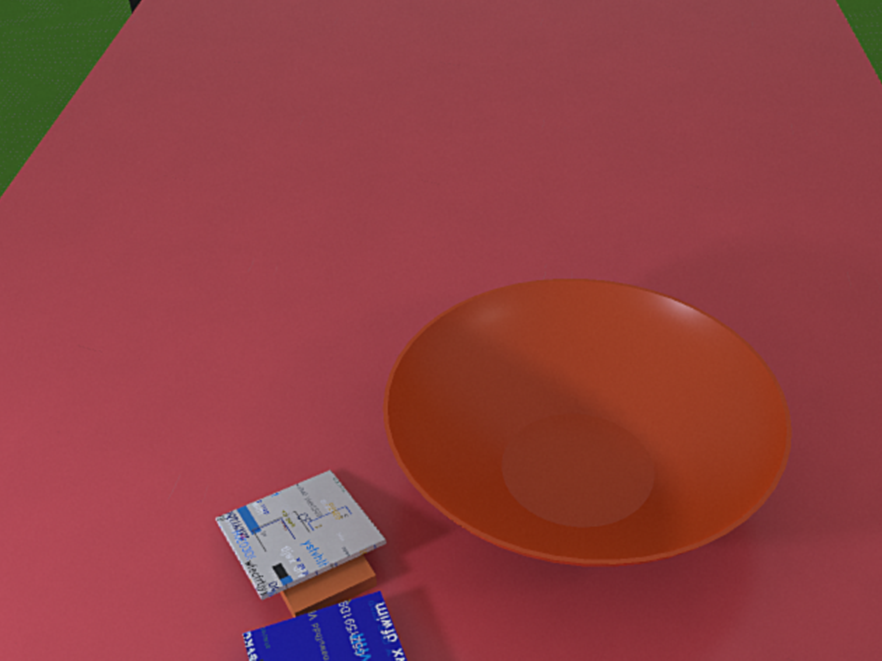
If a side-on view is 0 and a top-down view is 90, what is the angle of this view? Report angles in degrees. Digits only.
40
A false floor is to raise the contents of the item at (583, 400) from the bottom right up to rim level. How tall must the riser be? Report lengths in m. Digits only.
0.06
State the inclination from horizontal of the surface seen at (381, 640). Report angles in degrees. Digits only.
0
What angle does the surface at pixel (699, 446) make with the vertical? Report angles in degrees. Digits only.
55
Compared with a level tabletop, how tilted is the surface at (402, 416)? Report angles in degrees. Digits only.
49
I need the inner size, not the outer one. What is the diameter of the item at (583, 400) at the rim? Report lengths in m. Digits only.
0.24
